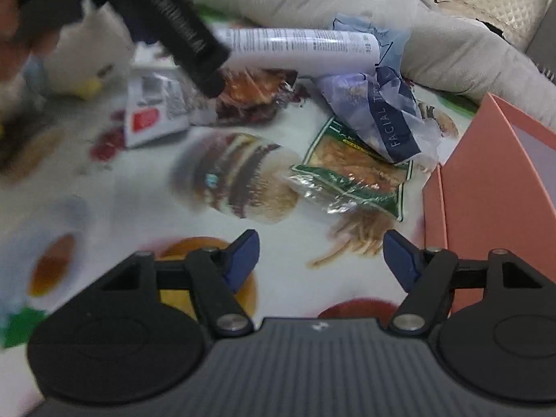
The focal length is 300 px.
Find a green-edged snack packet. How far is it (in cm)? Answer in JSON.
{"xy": [342, 175], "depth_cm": 23.5}
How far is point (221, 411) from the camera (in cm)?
3.2
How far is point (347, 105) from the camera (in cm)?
30.7
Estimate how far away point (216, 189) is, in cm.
21.0
